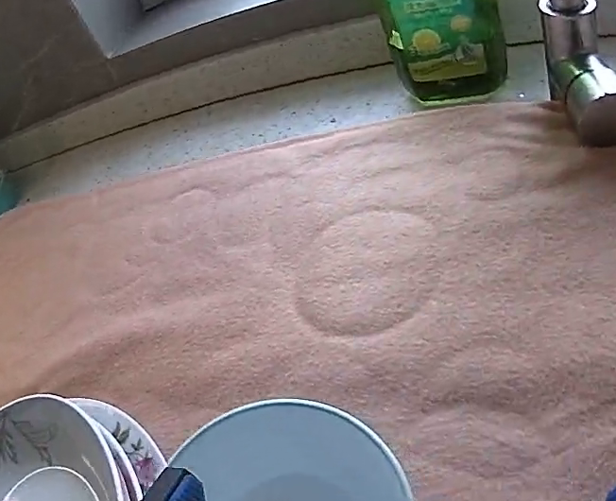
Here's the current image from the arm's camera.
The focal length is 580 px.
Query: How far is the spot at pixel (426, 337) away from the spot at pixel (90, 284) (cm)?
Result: roughly 26.1 cm
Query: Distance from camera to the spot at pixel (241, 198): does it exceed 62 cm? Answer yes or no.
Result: no
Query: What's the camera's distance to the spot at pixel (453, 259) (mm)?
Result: roughly 303 mm
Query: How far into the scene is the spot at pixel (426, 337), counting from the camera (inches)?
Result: roughly 10.9 in
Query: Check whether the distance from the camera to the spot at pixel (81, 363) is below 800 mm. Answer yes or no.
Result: yes
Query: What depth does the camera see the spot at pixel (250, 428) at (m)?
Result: roughly 0.222 m
